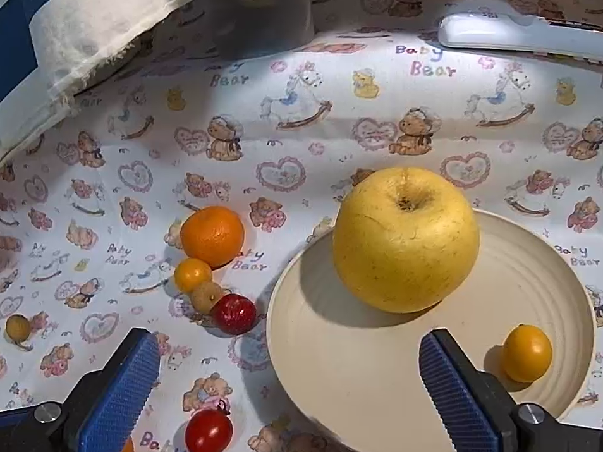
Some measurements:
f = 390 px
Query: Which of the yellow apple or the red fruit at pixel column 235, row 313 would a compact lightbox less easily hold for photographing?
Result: The yellow apple.
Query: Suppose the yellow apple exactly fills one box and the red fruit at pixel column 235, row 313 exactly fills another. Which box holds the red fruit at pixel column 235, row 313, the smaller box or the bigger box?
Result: The smaller box.
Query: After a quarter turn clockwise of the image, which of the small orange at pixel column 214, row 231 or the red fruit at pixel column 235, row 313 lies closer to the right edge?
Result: The small orange.
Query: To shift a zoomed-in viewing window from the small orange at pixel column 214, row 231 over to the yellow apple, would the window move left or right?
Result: Right.
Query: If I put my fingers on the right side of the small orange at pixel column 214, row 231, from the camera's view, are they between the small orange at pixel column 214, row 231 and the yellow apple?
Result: Yes.
